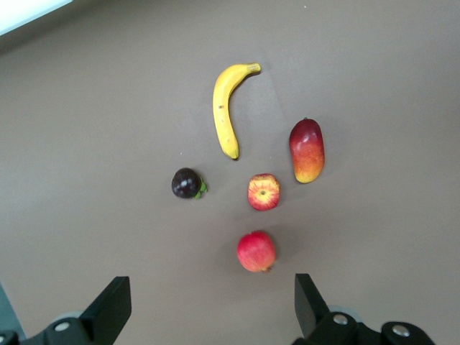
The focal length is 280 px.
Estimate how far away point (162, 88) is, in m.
0.574
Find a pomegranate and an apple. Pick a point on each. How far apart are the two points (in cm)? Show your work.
Pomegranate: pixel (256, 254), depth ≈ 53.7 cm
Apple: pixel (264, 185), depth ≈ 52.3 cm
Offset across the image ≈ 13.6 cm
Depth offset = 53.7 - 52.3 = 1.4 cm
Distance = √(offset across the image² + depth offset²) = √(13.6² + 1.4²) = 13.7 cm
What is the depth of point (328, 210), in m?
0.576
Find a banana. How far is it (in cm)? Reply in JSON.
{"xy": [233, 75], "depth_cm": 52.9}
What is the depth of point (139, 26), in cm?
56.1
